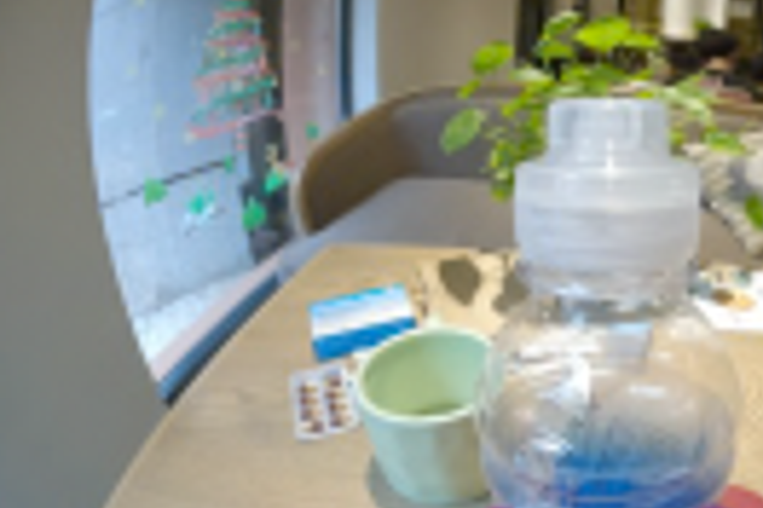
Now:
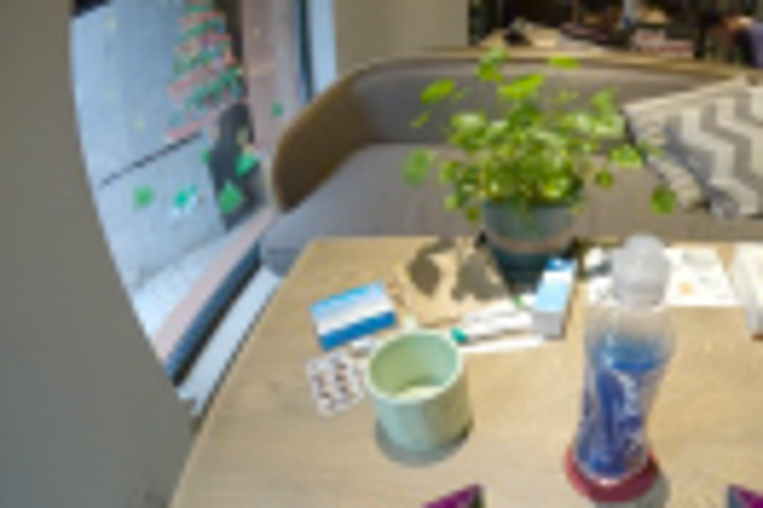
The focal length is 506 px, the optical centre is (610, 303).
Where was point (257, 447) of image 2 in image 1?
[207, 471]
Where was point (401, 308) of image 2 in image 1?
[424, 314]
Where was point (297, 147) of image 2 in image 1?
[329, 166]
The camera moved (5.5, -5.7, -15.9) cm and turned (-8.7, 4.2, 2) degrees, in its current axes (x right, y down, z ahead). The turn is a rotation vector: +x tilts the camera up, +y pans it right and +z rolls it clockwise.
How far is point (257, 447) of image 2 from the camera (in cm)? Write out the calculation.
In image 1: (207, 471)
Lens distortion: too large to triangulate
Depth ≈ 43.0 cm
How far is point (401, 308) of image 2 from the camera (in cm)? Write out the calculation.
In image 1: (424, 314)
Lens distortion: too large to triangulate
Depth ≈ 62.7 cm
